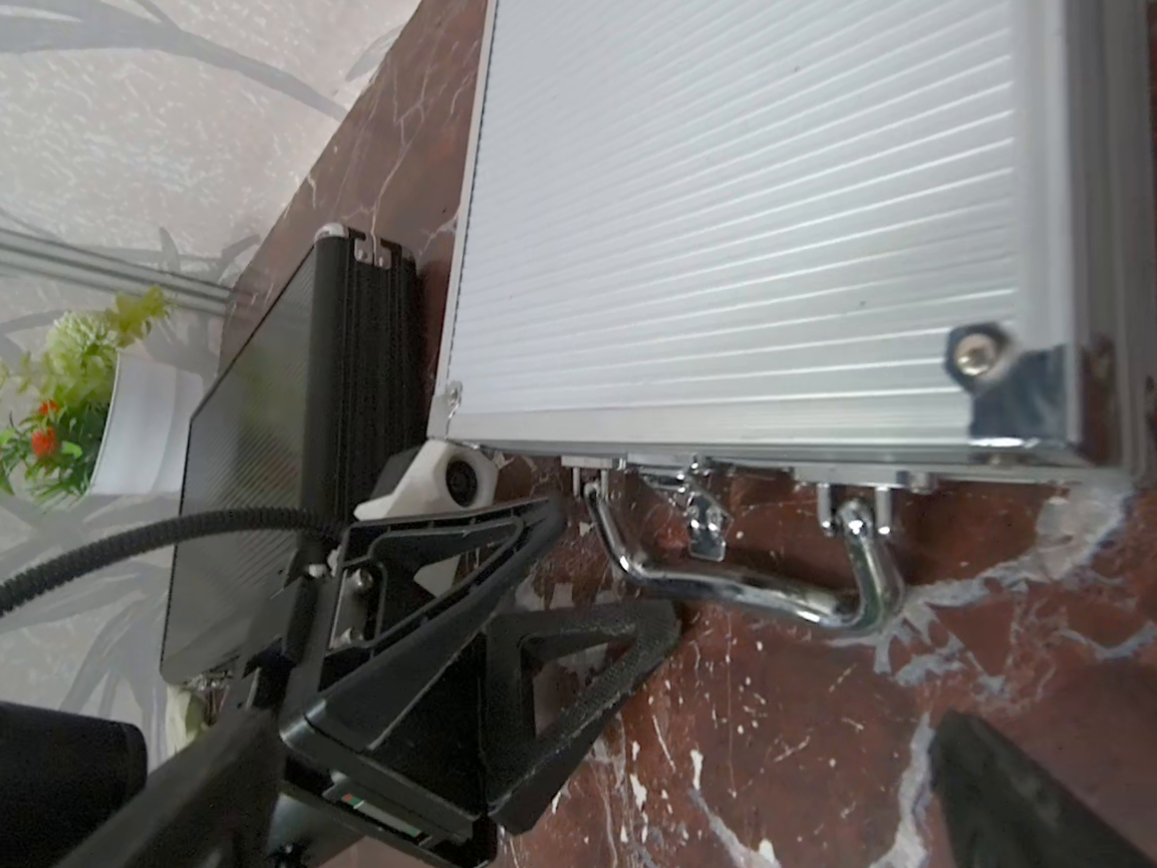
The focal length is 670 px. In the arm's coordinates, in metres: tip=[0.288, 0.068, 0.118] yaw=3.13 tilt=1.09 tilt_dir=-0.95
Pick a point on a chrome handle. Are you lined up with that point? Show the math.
Chrome handle: at (862, 610)
Going straight down, the gripper lands at: (941, 691)
Error right in the image ~ -0.013 m
Error up in the image ~ 0.018 m
Image right, in the arm's axes = (cos(yaw), sin(yaw)) = (cos(3.13), sin(3.13)) = (-1.000, 0.012)
Image up, in the arm's axes = (-sin(yaw), cos(yaw)) = (-0.012, -1.000)
Move = error right * image right + error up * image up = -0.013 * (-1.000, 0.012) + 0.018 * (-0.012, -1.000) = (0.013, -0.018) m
Target = tip + move = (0.288, 0.068) + (0.013, -0.018) = (0.301, 0.050) m
Length of the move = sqrt(0.013**2 + (-0.018)**2) = 0.022 m
Lined up (within 0.02 m)? 0.022 >= 0.02, so no
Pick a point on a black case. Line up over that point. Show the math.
Black case: at (311, 407)
Going straight down, the gripper lands at: (941, 691)
Error right in the image ~ -0.275 m
Error up in the image ~ 0.109 m
Image right, in the arm's axes = (cos(yaw), sin(yaw)) = (cos(3.13), sin(3.13)) = (-1.000, 0.012)
Image up, in the arm's axes = (-sin(yaw), cos(yaw)) = (-0.012, -1.000)
Move = error right * image right + error up * image up = -0.275 * (-1.000, 0.012) + 0.109 * (-0.012, -1.000) = (0.274, -0.112) m
Target = tip + move = (0.288, 0.068) + (0.274, -0.112) = (0.562, -0.044) m
Length of the move = sqrt(0.274**2 + (-0.112)**2) = 0.296 m
Lined up already (within 0.02 m)? 0.296 >= 0.02, so no
